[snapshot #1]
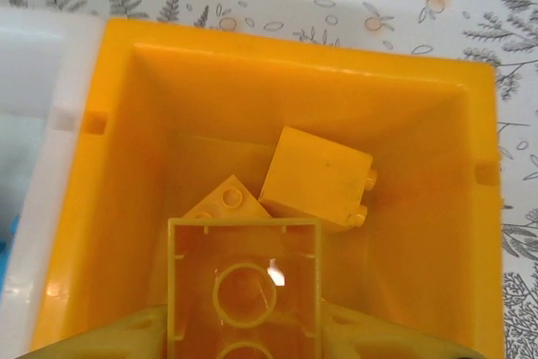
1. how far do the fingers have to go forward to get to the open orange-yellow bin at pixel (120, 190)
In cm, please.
3.5 cm or so.
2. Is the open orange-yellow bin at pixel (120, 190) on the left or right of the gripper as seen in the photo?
I'd say left.
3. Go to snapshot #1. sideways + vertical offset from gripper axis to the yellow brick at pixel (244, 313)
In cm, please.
Roughly 0.0 cm to the right and 1.6 cm up.
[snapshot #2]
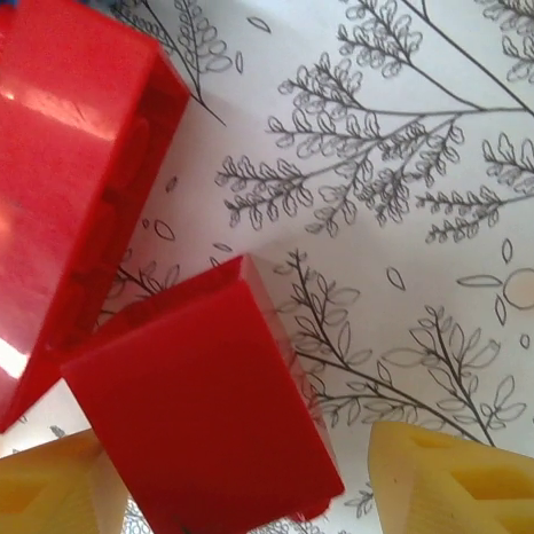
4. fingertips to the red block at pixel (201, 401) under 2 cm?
No.
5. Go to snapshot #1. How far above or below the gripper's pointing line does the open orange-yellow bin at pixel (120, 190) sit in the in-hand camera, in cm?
Shift 2.0 cm up to line up.
